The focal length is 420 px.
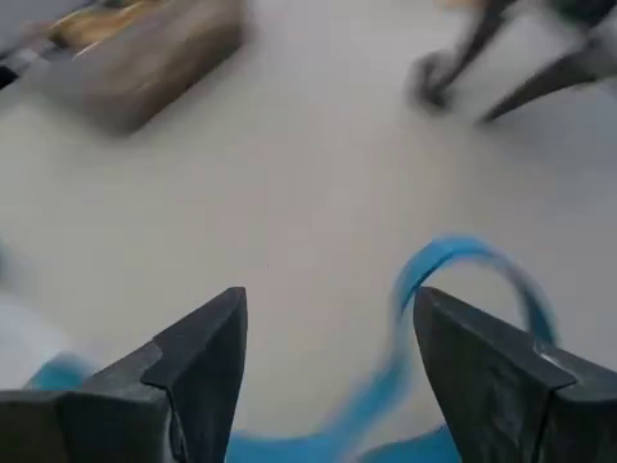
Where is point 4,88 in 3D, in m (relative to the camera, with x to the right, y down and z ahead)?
(-0.265, -0.125, 0.349)

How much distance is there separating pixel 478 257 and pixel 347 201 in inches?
3.73

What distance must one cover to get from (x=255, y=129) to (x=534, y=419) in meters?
0.300

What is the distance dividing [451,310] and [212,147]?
0.267 m

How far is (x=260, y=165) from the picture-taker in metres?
0.312

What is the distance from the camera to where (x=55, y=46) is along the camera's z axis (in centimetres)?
31.0

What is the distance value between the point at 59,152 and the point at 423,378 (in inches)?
12.05

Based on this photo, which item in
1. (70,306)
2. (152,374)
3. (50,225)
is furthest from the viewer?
(50,225)

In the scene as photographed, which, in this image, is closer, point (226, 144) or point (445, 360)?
point (445, 360)

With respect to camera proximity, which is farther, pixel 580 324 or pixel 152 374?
pixel 580 324

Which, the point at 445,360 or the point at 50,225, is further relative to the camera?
the point at 50,225

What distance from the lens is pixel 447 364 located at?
8.8cm

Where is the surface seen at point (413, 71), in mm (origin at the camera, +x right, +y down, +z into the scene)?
(92, -141, 371)

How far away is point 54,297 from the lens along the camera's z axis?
0.837 ft

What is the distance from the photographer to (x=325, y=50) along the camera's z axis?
38.2cm

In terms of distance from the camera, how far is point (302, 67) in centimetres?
37.0

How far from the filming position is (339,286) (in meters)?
0.265

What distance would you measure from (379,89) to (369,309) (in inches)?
7.78

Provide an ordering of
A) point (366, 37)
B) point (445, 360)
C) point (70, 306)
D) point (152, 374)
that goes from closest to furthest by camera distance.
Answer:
1. point (152, 374)
2. point (445, 360)
3. point (70, 306)
4. point (366, 37)

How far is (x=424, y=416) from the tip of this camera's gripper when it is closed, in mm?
153

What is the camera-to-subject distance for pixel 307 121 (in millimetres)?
337

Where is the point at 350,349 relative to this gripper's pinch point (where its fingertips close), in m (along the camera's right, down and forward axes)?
(0.019, 0.049, 0.134)

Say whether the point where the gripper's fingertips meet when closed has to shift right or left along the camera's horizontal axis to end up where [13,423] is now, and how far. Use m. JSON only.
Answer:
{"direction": "left", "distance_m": 0.031}

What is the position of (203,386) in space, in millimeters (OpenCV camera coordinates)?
(-18, 27, 71)

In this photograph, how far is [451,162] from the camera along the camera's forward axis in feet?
1.042

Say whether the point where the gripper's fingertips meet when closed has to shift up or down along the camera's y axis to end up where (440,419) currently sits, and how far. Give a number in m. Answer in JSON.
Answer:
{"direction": "down", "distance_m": 0.082}

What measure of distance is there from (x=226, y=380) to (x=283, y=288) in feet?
0.581
